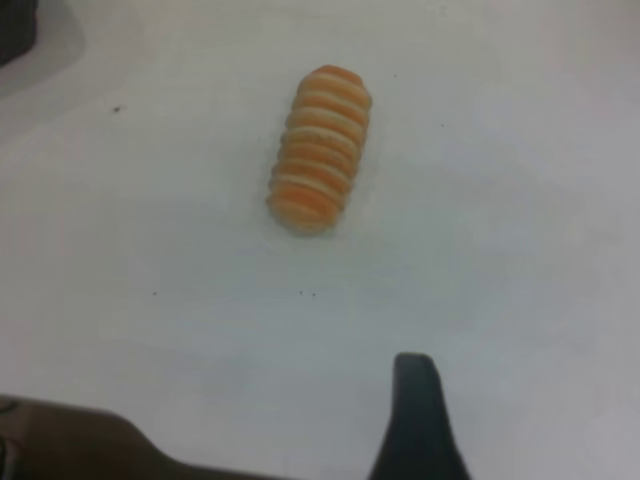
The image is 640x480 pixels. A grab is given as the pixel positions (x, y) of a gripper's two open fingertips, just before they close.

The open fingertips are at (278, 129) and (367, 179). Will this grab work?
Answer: Yes

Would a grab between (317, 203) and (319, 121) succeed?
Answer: No

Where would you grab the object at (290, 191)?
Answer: [[269, 141], [372, 166]]

